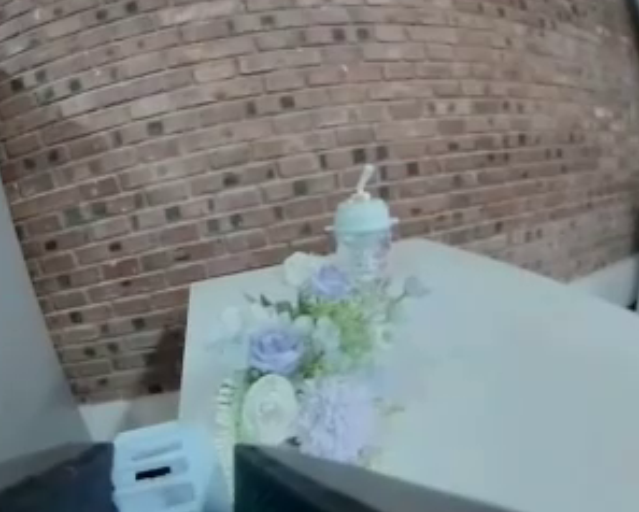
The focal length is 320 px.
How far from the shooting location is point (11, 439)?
1.234 feet

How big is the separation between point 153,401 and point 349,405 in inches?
36.35

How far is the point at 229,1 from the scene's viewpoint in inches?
30.35

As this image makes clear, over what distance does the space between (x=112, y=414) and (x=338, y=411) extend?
0.984 metres

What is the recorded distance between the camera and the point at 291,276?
297mm

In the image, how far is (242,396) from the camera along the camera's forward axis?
20.3cm

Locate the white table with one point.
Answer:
[562,416]

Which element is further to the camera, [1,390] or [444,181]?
[444,181]

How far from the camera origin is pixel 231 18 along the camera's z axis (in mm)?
782

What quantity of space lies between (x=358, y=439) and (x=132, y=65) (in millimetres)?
939

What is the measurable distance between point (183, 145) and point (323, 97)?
0.416 meters

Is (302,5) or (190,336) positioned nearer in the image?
(190,336)

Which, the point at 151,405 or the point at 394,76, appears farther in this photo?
the point at 394,76

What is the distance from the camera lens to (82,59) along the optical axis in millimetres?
640

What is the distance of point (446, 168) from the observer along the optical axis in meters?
1.119

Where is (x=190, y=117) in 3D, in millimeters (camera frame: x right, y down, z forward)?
(-314, -378, 787)

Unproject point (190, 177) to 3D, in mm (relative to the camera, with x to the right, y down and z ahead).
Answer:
(-330, -218, 816)

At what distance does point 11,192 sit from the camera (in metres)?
0.614
